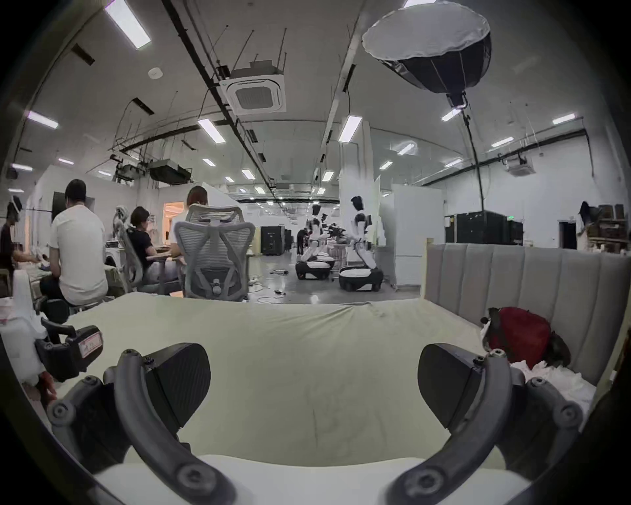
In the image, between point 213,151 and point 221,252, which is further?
point 213,151

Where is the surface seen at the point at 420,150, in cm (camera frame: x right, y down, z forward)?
(420.9, -411.6, 605.2)

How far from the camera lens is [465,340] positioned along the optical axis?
49.2cm

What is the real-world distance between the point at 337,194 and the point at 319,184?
86.9cm

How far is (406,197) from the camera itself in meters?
2.775

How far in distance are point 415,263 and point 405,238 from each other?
0.465 m

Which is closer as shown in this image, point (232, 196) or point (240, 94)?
point (240, 94)

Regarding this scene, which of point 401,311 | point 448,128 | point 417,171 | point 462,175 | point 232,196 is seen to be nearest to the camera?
point 401,311

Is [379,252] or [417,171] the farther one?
[417,171]

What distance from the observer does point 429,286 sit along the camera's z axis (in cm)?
95.8

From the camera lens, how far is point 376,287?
279.8cm

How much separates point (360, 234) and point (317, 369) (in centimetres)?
251.2

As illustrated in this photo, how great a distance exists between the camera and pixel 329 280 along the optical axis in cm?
362.6

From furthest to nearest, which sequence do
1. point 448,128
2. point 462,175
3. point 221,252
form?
point 462,175
point 448,128
point 221,252

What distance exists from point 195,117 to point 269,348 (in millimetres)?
6311

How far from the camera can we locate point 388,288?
2990 mm

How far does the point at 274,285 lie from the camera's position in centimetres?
321.9

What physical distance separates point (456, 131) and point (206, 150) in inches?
376.22

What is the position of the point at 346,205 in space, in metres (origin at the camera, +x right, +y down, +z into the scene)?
(0.976, -1.500, 5.805)

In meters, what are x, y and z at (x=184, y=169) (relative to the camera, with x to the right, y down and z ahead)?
(-4.844, -3.074, 5.340)

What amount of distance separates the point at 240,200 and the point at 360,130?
564.6 cm

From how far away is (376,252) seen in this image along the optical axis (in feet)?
11.615

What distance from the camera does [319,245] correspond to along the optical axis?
3.776 m
